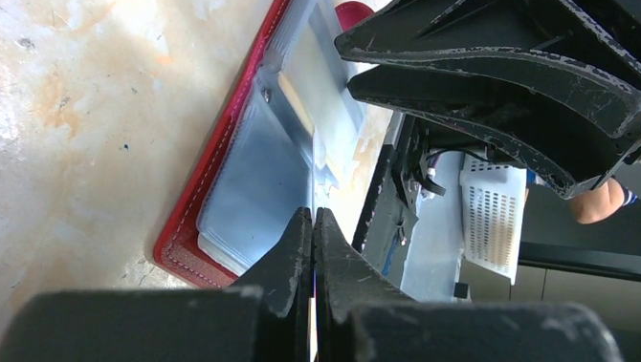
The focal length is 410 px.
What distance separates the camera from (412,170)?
40.0 cm

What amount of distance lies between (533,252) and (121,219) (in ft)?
17.046

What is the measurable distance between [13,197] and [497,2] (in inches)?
7.13

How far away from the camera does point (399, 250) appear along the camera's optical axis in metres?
0.394

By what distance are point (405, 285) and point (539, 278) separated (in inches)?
189.17

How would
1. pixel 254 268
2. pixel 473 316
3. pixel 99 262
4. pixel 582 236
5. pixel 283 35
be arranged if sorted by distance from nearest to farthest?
pixel 473 316 < pixel 254 268 < pixel 99 262 < pixel 283 35 < pixel 582 236

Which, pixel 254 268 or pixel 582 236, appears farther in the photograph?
pixel 582 236

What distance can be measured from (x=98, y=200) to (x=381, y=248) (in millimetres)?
270

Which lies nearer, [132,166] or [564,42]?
[132,166]

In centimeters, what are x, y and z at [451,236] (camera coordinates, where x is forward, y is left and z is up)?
(72.9, -22.7, -9.6)

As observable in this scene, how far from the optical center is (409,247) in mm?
439

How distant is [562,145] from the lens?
18.7 cm

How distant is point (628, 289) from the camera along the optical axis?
13.779 feet

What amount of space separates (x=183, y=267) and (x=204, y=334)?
0.381 feet

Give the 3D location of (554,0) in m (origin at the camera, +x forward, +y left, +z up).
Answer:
(0.148, -0.085, 0.066)

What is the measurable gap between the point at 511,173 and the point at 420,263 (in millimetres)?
324

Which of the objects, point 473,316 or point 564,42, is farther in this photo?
point 564,42

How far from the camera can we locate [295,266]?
91mm

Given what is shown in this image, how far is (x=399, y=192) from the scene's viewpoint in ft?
1.267

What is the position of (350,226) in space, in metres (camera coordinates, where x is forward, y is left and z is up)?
(0.292, -0.021, -0.032)

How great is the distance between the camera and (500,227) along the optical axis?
0.790m

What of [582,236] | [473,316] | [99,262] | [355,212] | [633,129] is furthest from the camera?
[582,236]

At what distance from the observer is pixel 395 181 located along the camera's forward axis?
37.5 cm
